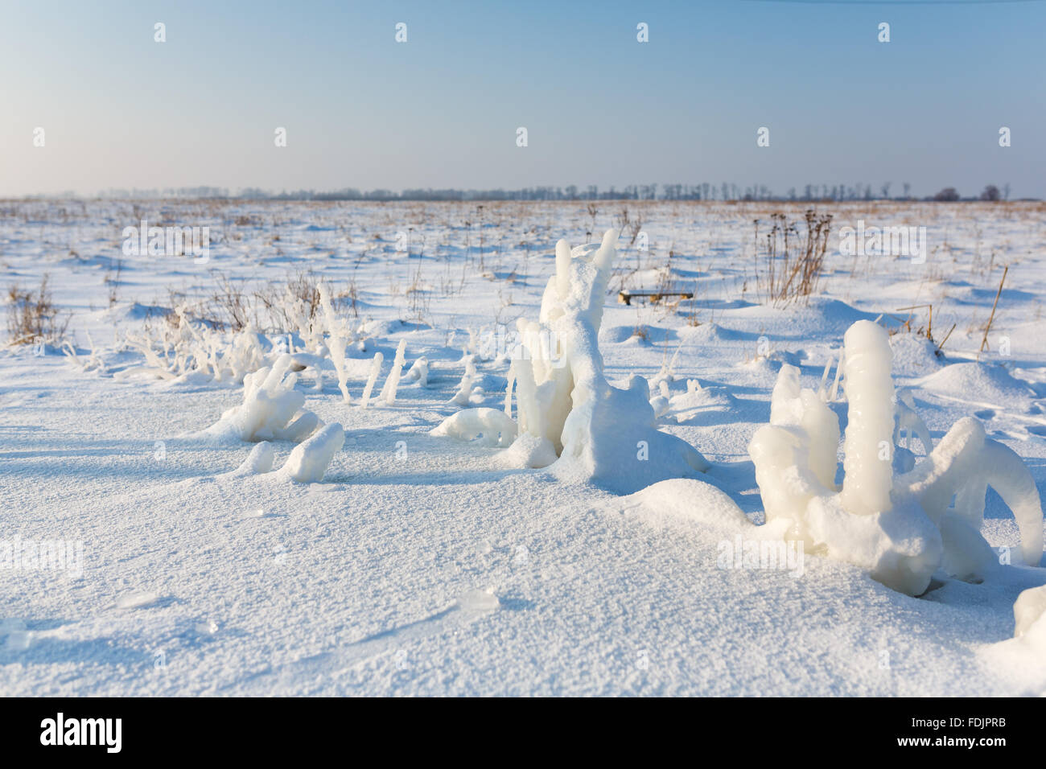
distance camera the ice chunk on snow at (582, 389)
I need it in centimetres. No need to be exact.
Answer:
From the lens, the ice chunk on snow at (582, 389) is about 118 cm away.
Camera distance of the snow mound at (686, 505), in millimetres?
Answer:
In camera coordinates, the snow mound at (686, 505) has a depth of 993 mm.
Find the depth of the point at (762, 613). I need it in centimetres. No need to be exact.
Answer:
The camera is separated from the point at (762, 613) by 81 cm.
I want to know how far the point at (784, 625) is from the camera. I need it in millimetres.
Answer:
The camera sees the point at (784, 625) at a depth of 796 mm.
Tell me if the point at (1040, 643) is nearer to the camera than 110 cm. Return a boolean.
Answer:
True
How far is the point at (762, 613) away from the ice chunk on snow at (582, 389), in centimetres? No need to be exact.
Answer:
Straight-line distance, the point at (762, 613) to the ice chunk on snow at (582, 389): 45 cm.
